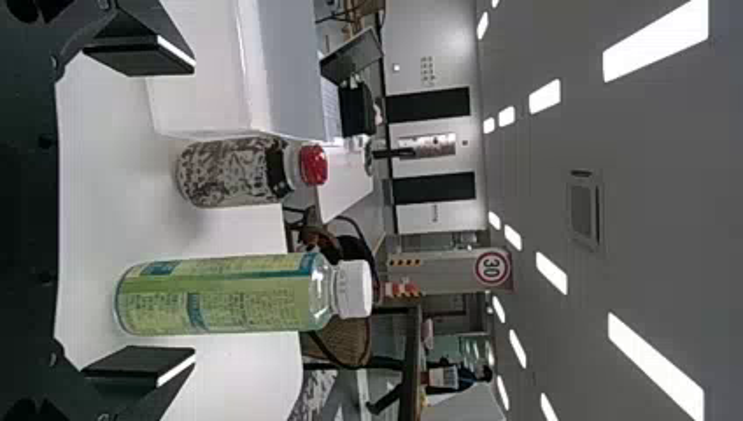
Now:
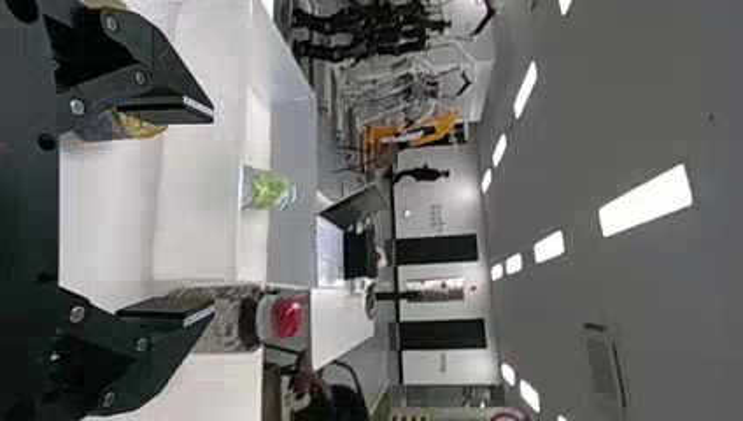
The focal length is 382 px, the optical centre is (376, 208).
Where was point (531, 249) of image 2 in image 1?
[526, 100]
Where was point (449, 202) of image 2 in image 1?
[441, 53]
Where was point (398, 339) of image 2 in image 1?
[392, 194]
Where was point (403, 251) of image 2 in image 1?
[394, 109]
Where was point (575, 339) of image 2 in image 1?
[559, 186]
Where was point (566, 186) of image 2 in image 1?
[571, 28]
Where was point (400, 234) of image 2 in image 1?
[390, 90]
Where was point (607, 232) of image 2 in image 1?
[609, 76]
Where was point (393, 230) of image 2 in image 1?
[382, 87]
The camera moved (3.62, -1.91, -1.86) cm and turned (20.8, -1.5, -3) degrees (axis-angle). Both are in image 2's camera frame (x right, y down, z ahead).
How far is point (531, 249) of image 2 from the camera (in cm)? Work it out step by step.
In image 1: (526, 100)
Lens distortion: small
Without the rotation = (526, 100) rotated by (-20.8, 1.5, 3) degrees = (535, 249)
Disparity in x = 535 - 531 = 4 px, too small to triangulate
Estimated depth ~ 521.8 cm
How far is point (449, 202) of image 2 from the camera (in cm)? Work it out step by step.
In image 1: (441, 53)
Lens distortion: small
Without the rotation = (441, 53) rotated by (-20.8, 1.5, 3) degrees = (450, 203)
Disparity in x = 450 - 449 = 1 px, too small to triangulate
Estimated depth ~ 697.9 cm
